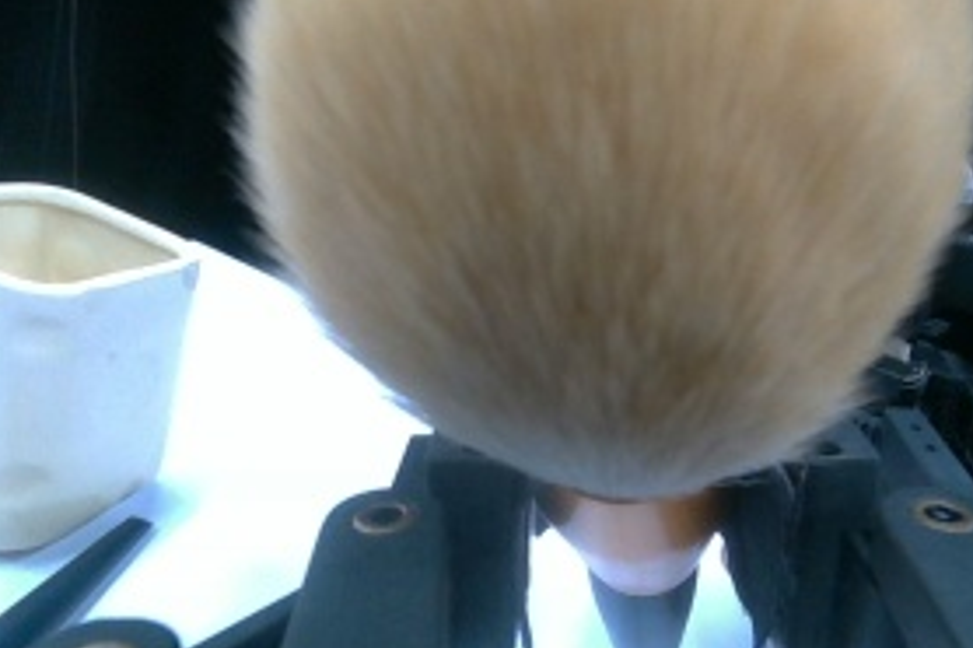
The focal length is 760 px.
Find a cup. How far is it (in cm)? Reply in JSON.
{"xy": [22, 285], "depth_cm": 22.8}
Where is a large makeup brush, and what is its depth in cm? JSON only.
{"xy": [607, 134], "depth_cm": 4.6}
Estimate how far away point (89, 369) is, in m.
0.253
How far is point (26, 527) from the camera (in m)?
0.264
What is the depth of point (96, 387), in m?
0.259
